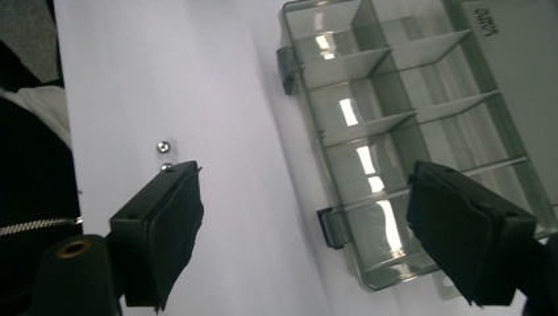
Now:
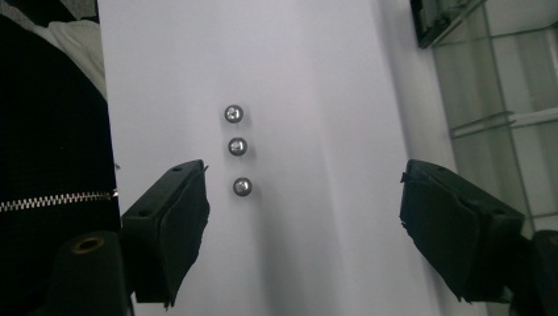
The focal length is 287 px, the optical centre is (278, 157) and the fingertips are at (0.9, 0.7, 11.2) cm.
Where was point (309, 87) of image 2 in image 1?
[217, 125]
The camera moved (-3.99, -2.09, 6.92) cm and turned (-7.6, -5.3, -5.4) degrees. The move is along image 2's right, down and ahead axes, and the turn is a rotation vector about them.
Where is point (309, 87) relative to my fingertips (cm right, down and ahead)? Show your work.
In image 1: (217, 125)
Lens distortion: small
With the camera's turn undone = (217, 125) rotated by (7.6, 5.3, 5.4) degrees = (248, 82)
Shift in x = 248 − 309 = -61 px
Pixels from centre = 248 − 278 = -30 px
Depth = (focal length × move right − pixels from centre × move ahead) / shift = (287 × (-3.99) − (-30) × 6.92) / (-61) = (-1145.13 − (-207.6)) / (-61) = -937.53 / (-61) = 15.4 cm
Right of the camera = (x − centre x) × depth / focal length = (309 − 278) × 15.4 / 287 = 1.7 cm
Down from the camera = (y − centre y) × depth / focal length = (87 − 157) × 15.4 / 287 = -3.8 cm
Offset = (right, down, depth) − fingertips = (1.7, -3.8, 15.4) − (0.9, 0.7, 11.2) = (0.8, -4.5, 4.2) cm
Between the fingers? no
